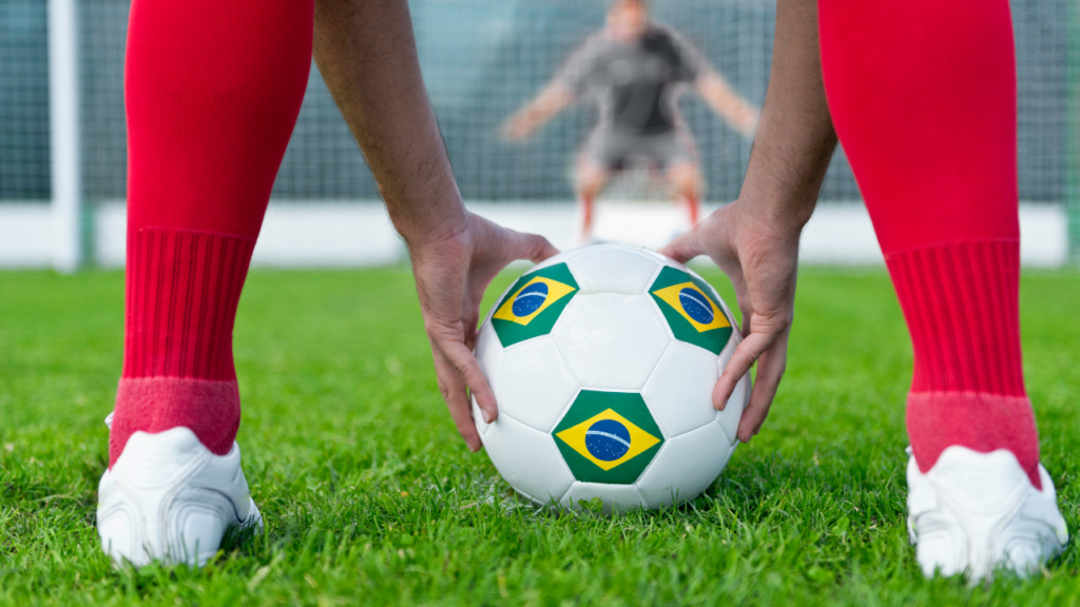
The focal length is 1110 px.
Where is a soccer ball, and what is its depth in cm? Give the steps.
Location: (609, 380)
Edges: (597, 247), (621, 510)
Size in pixels = sqrt((621 - 597)**2 + (510 - 247)**2) = 264 px
Physical size ~ 23.7 cm
Depth = focal length * physical size / size in pixels = 1110 * 23.7 / 264 = 99.6 cm
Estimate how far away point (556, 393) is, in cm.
98.9
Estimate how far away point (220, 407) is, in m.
0.85
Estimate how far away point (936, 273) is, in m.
0.80
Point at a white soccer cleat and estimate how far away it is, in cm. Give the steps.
Location: (171, 500)
Edges: (97, 519), (246, 482)
Size in pixels = sqrt((246 - 97)**2 + (519 - 482)**2) = 154 px
Physical size ~ 11.4 cm
Depth = focal length * physical size / size in pixels = 1110 * 11.4 / 154 = 82.2 cm
